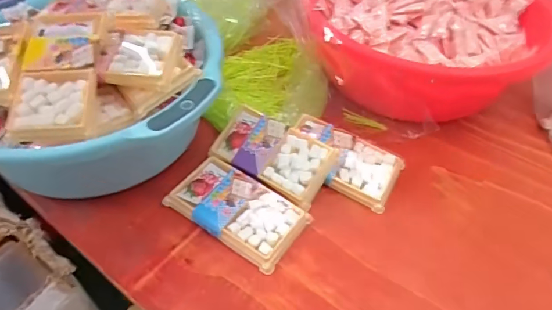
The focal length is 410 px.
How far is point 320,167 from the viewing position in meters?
0.440

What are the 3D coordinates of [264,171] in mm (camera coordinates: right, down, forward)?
(-12, 18, 449)

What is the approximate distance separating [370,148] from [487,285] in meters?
0.183

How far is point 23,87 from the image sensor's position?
1.204 feet

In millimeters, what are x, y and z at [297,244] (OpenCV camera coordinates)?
(21, 89, 407)

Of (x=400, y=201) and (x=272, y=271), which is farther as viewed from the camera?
(x=400, y=201)

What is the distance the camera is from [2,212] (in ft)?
1.443

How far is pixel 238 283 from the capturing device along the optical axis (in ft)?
1.251

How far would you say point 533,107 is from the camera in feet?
1.796

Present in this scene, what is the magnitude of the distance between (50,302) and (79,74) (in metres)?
0.209

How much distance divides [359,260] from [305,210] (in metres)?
0.074

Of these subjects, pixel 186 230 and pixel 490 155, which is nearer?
pixel 186 230

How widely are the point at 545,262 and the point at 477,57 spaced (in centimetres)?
24.0

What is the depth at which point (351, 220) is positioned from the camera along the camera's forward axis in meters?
0.434

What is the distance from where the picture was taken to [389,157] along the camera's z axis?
466mm

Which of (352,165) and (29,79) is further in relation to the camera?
(352,165)

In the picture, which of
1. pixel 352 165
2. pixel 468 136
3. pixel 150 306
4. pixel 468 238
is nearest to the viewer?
pixel 150 306

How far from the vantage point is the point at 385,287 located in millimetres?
387

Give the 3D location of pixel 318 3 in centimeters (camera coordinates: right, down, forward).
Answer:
(5.9, -21.0, 56.7)

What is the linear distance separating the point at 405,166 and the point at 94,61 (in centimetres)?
35.0

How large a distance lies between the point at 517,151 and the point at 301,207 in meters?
0.284

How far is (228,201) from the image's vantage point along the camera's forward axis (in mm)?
423

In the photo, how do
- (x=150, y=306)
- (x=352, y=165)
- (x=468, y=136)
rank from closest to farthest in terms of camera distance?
(x=150, y=306) → (x=352, y=165) → (x=468, y=136)
